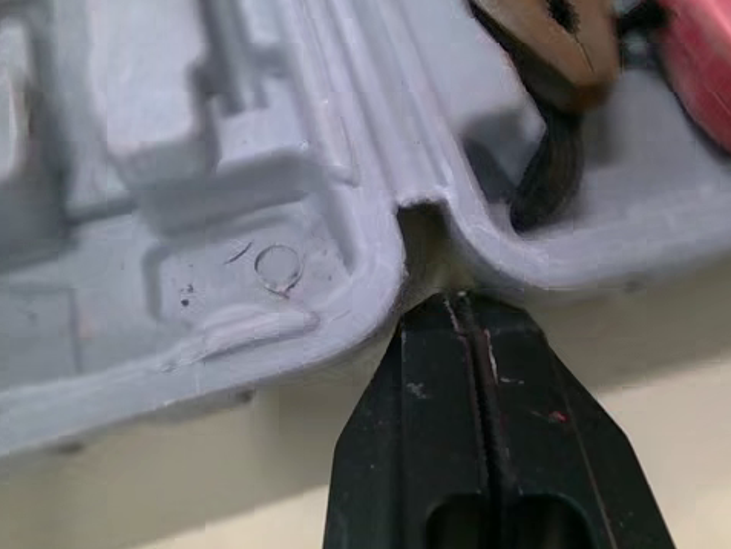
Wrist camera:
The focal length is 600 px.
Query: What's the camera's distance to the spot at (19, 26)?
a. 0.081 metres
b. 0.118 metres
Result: b. 0.118 metres
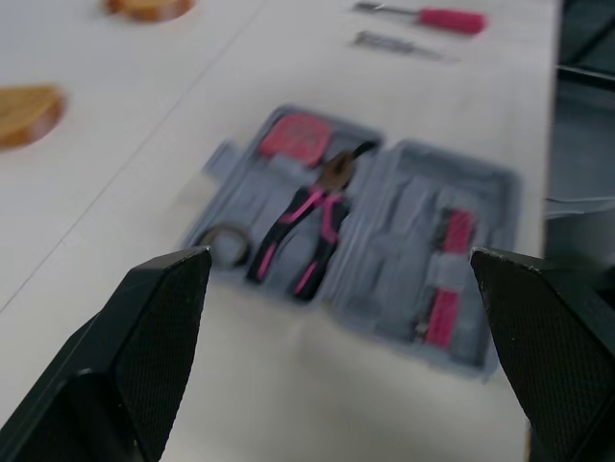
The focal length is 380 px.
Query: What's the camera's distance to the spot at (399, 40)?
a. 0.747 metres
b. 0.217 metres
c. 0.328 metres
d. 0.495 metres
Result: d. 0.495 metres
